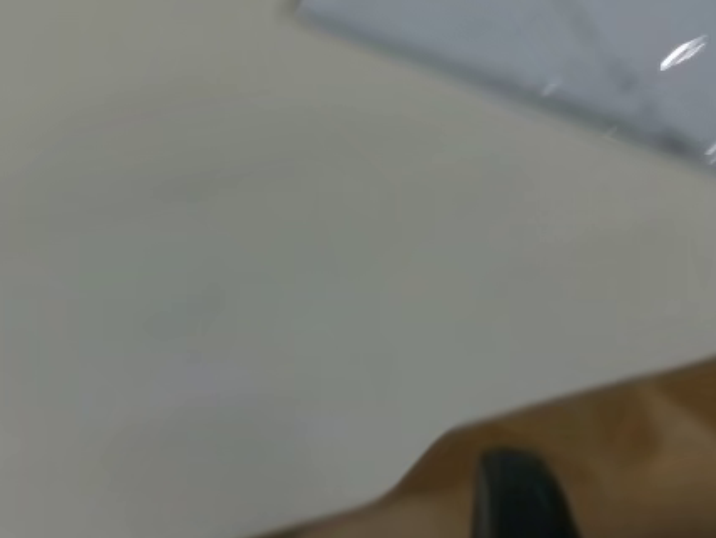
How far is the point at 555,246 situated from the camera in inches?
20.96

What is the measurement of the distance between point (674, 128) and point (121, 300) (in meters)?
0.301

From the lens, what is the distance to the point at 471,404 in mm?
506

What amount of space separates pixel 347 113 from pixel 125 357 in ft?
0.563

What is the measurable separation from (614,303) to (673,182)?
0.074 m

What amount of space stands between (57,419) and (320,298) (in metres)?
0.140

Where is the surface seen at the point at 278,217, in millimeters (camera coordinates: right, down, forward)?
(-41, -26, 525)

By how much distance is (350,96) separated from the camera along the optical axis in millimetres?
546

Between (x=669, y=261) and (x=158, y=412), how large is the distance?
26.8 centimetres

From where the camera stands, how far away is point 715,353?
0.527m

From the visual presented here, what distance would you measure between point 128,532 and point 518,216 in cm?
24.9

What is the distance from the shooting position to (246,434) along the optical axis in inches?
19.45

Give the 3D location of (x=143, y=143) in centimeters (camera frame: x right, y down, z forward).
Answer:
(-11.1, -6.5, 53.0)

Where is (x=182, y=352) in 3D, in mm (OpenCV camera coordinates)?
(-86, 41, 502)

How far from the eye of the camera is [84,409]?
0.491m

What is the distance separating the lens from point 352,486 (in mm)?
491

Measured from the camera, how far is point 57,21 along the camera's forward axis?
0.544m

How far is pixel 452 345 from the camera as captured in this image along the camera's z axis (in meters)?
0.514
